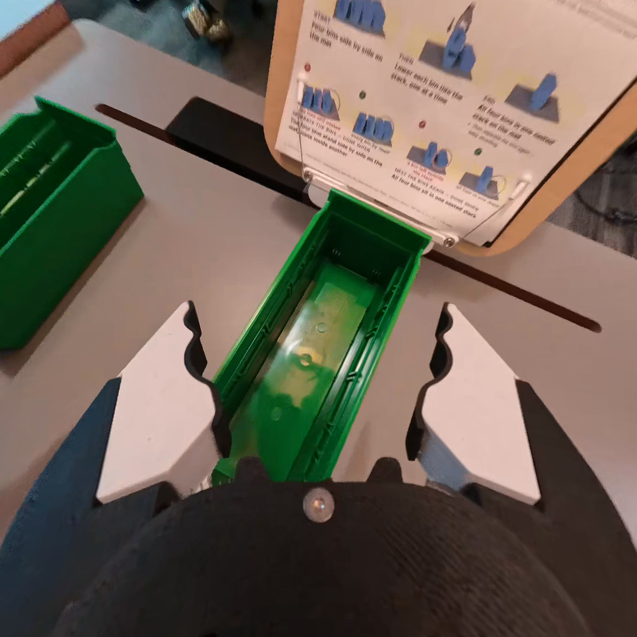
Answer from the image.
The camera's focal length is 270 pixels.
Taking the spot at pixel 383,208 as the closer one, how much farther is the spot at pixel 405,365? 2.3 in.
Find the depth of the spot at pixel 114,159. 13.1 in.
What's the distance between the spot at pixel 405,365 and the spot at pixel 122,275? 16.5 in.
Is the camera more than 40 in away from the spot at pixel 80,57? No.
